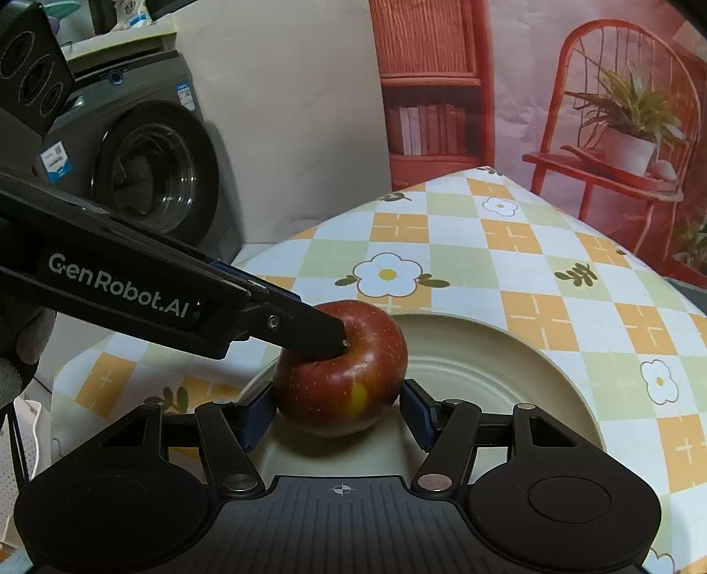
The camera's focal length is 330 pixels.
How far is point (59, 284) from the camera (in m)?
0.050
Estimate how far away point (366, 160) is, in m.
0.924
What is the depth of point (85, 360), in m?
0.243
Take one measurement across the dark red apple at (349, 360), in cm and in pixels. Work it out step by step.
Real size ≈ 5.8 cm
Edge pixels: (300, 426), (385, 313)
Apparent size = √((385 − 300)² + (426 − 313)²) = 141 px
